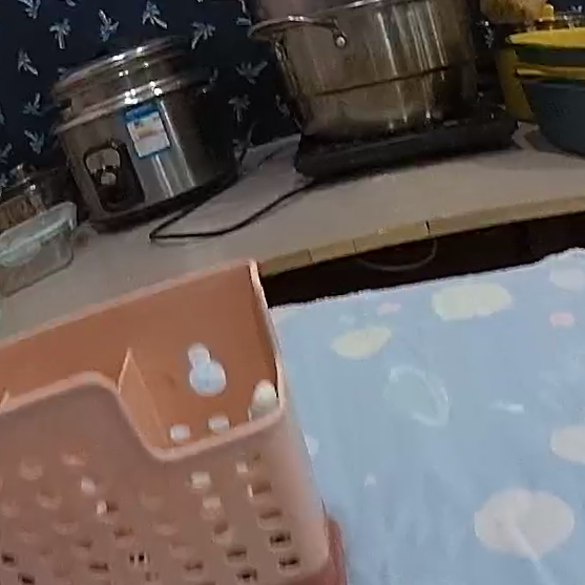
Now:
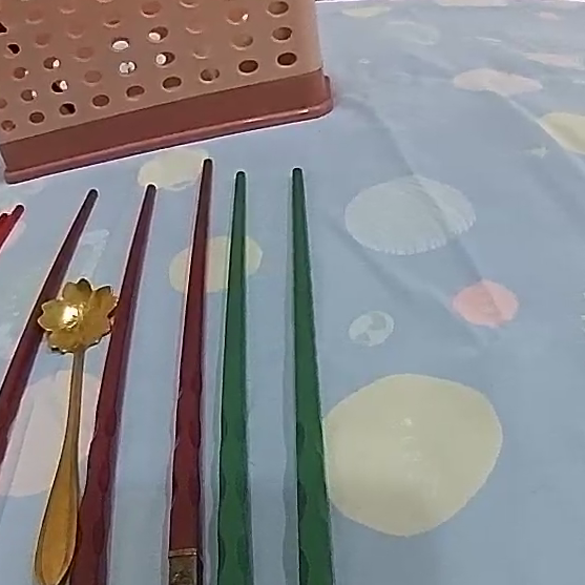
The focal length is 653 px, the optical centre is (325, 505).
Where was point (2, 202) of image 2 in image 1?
out of view
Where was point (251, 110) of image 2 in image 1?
out of view
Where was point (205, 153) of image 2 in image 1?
out of view
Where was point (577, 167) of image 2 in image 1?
out of view
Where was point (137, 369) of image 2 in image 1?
out of view
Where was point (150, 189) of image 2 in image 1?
out of view
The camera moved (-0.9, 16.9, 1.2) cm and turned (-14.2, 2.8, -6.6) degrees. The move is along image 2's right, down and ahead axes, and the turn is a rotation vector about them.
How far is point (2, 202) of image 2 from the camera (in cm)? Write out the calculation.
Same point in image 1: out of view, so can't triangulate
Estimated depth ≈ 28.4 cm
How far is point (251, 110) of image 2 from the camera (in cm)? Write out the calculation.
Same point in image 1: out of view, so can't triangulate
Estimated depth ≈ 28.0 cm
